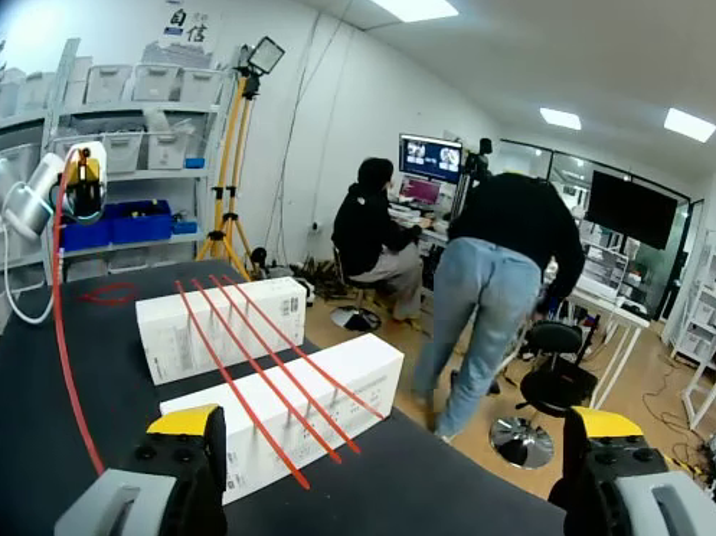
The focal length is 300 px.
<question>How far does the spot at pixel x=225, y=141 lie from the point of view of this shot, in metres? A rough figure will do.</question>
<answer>1.7 meters.</answer>
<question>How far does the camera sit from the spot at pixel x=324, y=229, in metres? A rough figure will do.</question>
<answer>3.2 meters.</answer>
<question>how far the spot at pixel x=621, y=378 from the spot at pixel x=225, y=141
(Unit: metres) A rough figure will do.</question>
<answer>3.6 meters.</answer>
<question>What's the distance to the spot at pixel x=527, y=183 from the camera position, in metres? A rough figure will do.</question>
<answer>1.0 meters.</answer>
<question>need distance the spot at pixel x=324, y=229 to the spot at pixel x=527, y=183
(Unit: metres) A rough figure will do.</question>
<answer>2.5 meters.</answer>
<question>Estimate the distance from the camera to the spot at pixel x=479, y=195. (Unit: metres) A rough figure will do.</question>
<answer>1.1 meters.</answer>
